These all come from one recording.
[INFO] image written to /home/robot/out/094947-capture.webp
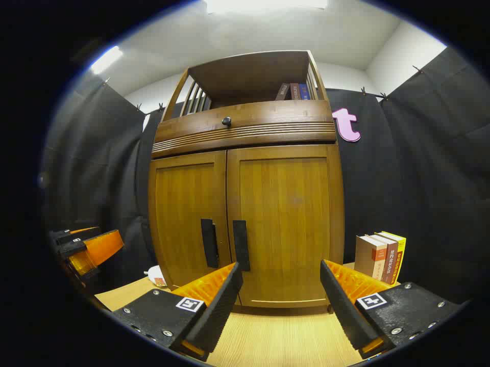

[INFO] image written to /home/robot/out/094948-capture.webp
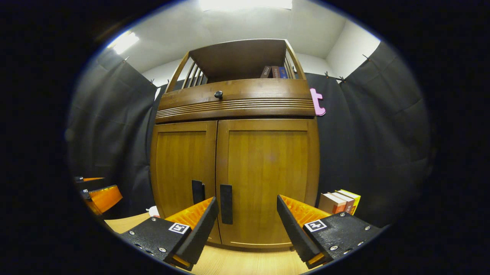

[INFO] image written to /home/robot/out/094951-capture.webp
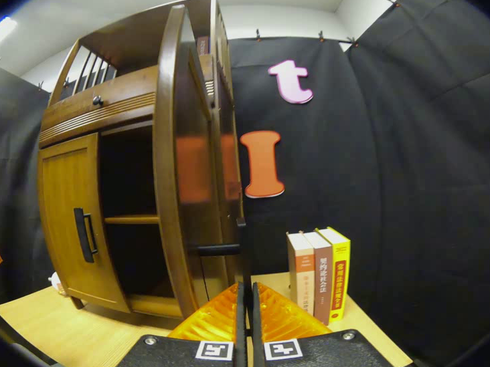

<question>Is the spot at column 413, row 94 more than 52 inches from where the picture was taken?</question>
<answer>No.</answer>
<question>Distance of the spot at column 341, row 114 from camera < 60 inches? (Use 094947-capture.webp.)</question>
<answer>Yes.</answer>
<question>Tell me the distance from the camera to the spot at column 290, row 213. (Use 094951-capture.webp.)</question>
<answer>~37 inches.</answer>
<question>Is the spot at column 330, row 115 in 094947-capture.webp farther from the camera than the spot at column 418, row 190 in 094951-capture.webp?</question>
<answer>No.</answer>
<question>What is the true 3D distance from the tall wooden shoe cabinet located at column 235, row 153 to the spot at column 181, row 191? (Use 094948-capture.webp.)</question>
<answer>~10 inches.</answer>
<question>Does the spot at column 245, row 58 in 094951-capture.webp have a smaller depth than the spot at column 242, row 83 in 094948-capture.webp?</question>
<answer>No.</answer>
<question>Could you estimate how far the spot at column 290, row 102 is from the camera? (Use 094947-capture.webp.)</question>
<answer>~16 inches.</answer>
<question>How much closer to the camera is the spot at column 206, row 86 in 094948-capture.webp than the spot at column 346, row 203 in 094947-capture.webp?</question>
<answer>17 inches.</answer>
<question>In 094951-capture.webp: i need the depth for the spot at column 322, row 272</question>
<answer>~16 inches.</answer>
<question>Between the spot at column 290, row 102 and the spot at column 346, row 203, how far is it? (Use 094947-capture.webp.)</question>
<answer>~30 inches.</answer>
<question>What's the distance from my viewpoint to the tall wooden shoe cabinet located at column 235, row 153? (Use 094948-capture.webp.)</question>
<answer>~13 inches.</answer>
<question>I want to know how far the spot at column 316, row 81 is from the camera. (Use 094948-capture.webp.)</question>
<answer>~36 inches.</answer>
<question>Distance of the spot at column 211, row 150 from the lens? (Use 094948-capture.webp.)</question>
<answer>~14 inches.</answer>
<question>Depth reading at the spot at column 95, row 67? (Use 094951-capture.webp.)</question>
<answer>~28 inches.</answer>
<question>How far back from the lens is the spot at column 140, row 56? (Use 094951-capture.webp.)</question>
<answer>~30 inches.</answer>
